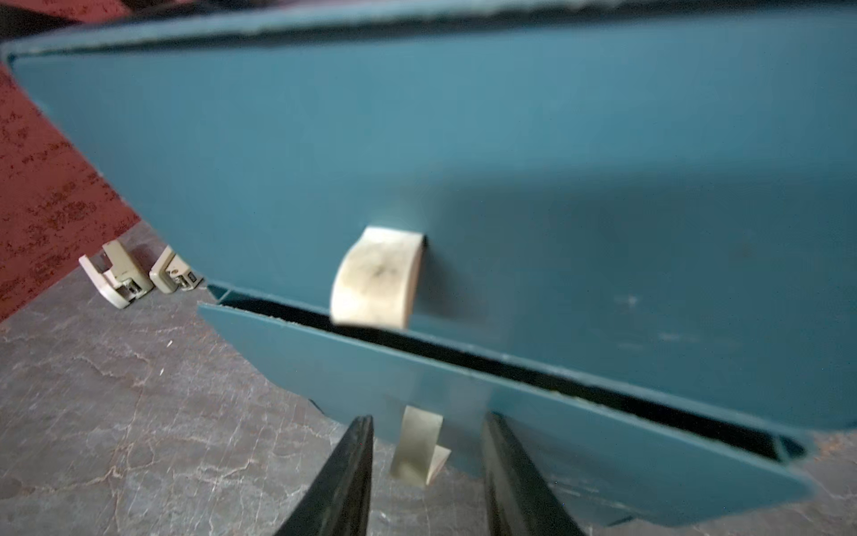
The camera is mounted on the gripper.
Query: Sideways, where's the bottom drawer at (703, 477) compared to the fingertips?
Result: From here, 73 mm right.
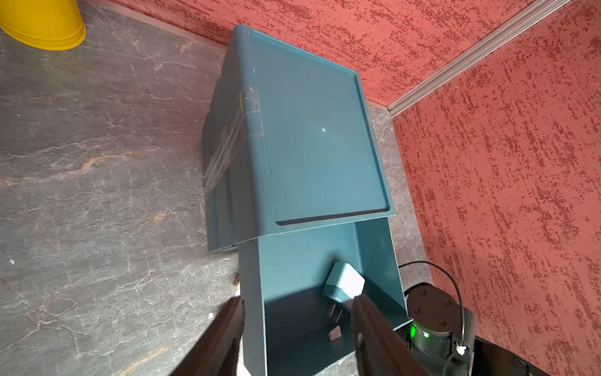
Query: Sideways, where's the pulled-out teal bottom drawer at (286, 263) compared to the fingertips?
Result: From here, 13 mm left.
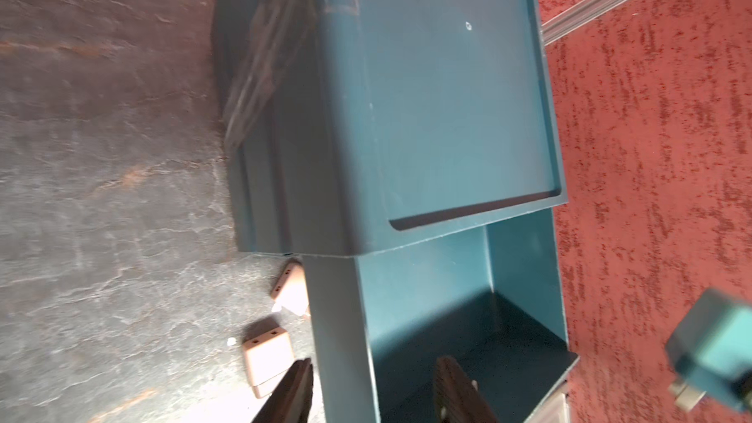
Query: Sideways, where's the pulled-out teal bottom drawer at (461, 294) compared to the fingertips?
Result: From here, 73 mm right.
